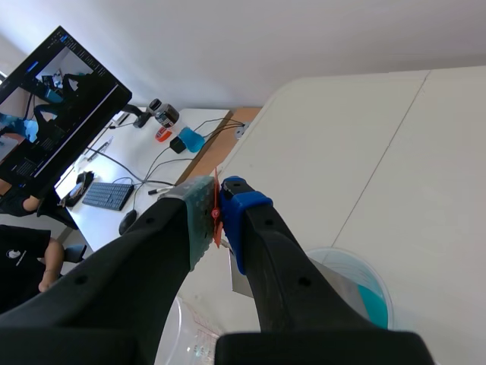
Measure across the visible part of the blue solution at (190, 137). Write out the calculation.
Actual size ≈ 9.2 cm
Endpoints: (182, 129), (201, 148)
Size in pixels = √((201 - 182)² + (148 - 129)²) = 27 px
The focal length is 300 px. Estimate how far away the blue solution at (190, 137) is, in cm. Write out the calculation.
Distance = focal length × actual size / size in pixels = 300 × 9.2 / 27 = 102.2 cm
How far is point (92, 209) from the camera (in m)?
1.300
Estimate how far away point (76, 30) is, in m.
1.373
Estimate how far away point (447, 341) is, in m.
0.228
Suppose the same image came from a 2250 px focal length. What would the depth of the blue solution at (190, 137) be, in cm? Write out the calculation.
Distance = focal length × actual size / size in pixels = 2250 × 9.2 / 27 = 766.7 cm
